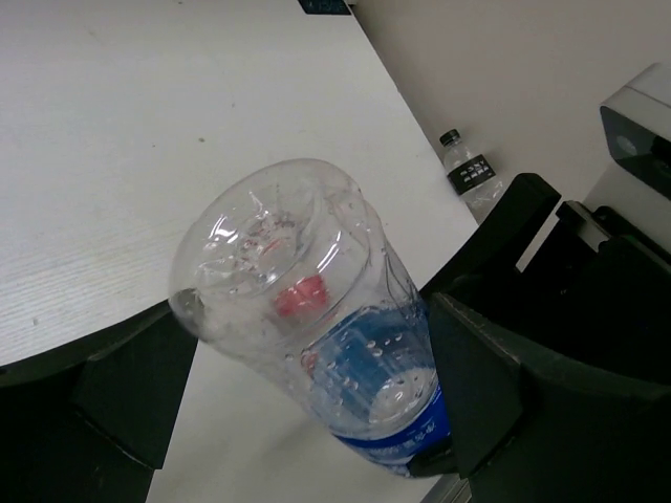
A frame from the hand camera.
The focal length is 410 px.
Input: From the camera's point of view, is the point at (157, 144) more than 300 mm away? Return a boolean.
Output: true
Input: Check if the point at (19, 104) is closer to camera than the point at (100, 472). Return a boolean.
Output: false
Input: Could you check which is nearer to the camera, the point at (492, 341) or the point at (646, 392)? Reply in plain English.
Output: Closer: the point at (646, 392)
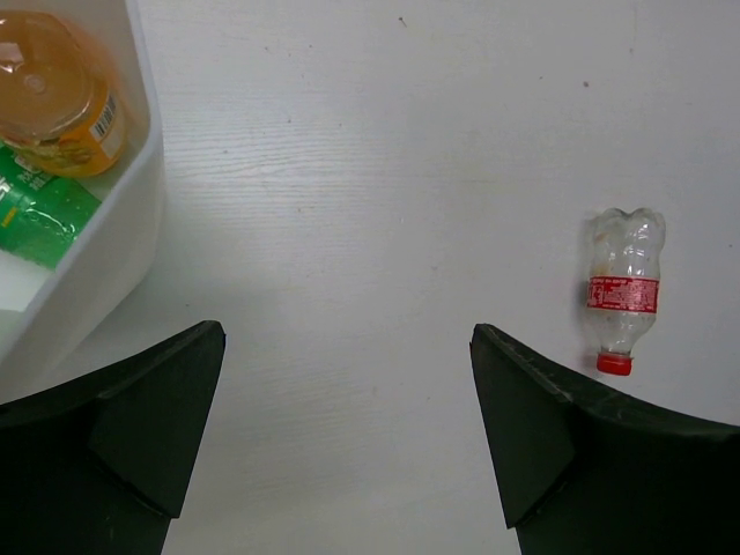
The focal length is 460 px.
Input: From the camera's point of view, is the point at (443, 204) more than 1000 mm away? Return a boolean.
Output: false
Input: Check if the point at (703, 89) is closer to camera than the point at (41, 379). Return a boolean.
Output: false
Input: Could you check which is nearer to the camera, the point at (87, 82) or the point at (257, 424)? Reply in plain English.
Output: Closer: the point at (87, 82)
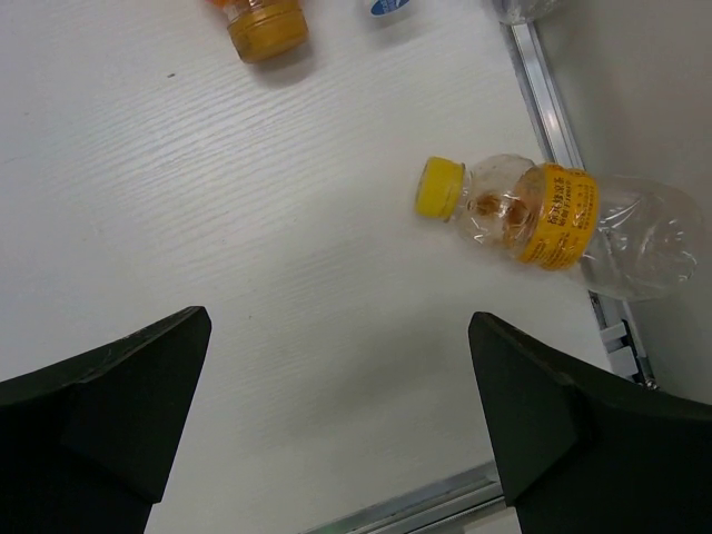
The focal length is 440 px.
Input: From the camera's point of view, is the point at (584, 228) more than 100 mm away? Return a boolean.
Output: true
